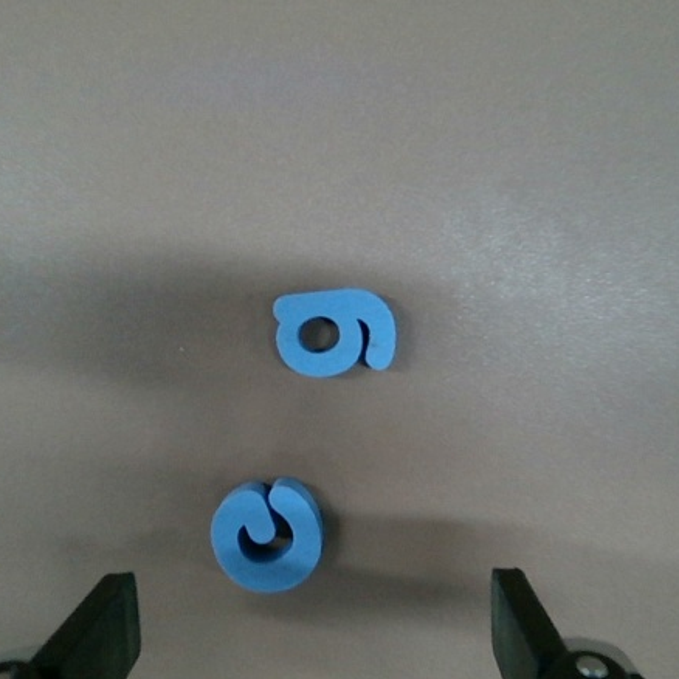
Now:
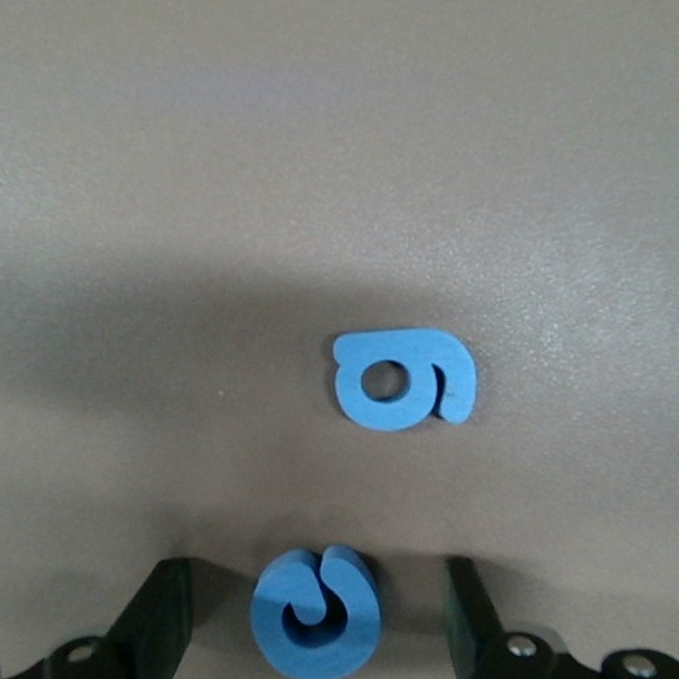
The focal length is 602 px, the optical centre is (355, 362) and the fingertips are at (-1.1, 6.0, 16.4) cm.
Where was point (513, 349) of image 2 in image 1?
[430, 305]
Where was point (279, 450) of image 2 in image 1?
[233, 396]
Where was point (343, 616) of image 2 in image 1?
[289, 535]
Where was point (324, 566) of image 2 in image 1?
[272, 494]
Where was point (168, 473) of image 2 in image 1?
[139, 419]
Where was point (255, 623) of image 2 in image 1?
[214, 543]
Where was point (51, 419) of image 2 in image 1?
[39, 375]
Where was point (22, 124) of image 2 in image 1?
[3, 121]
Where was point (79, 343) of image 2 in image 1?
[60, 308]
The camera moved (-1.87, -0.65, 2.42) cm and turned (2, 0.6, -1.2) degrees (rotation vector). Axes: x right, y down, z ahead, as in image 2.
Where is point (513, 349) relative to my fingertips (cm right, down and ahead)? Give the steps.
Match in image 1: (430, 305)
Lens distortion: small
Corrected for the turn = (430, 305) rotated by (-2, -0.6, 1.2) degrees = (424, 328)
Parallax in x = 424 − 513 = -89 px
Pixels from centre = 424 − 355 = 69 px
Depth = (focal length × move right − pixels from centre × move ahead) ÷ parallax = (602 × (-1.87) − 69 × 2.42) ÷ (-89) = (-1125.74 − 166.98) ÷ (-89) = -1292.72 ÷ (-89) = 14.5 cm
Right of the camera = (x − centre x) × depth ÷ focal length = (513 − 355) × 14.5 ÷ 602 = 3.8 cm
Down from the camera = (y − centre y) × depth ÷ focal length = (349 − 362) × 14.5 ÷ 602 = -0.3 cm
Offset = (right, down, depth) − fingertips = (3.8, -0.3, 14.5) − (-1.1, 6.0, 16.4) = (4.9, -6.3, -1.9) cm
Would closing now pinch that exact spot? no
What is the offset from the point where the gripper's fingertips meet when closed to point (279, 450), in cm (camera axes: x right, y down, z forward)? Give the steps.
Match in image 1: (233, 396)
Lens distortion: small
Corrected for the turn = (233, 396) rotated by (-2, -0.6, 1.2) degrees = (225, 415)
Parallax in x = 225 − 279 = -54 px
Pixels from centre = 225 − 355 = -130 px
Depth = (focal length × move right − pixels from centre × move ahead) ÷ parallax = (602 × (-1.87) − (-130) × 2.42) ÷ (-54) = (-1125.74 − (-314.6)) ÷ (-54) = -811.14 ÷ (-54) = 15.0 cm
Right of the camera = (x − centre x) × depth ÷ focal length = (279 − 355) × 15.0 ÷ 602 = -1.9 cm
Down from the camera = (y − centre y) × depth ÷ focal length = (450 − 362) × 15.0 ÷ 602 = 2.2 cm
Offset = (right, down, depth) − fingertips = (-1.9, 2.2, 15.0) − (-1.1, 6.0, 16.4) = (-0.8, -3.8, -1.4) cm
Would closing now pinch that exact spot? no
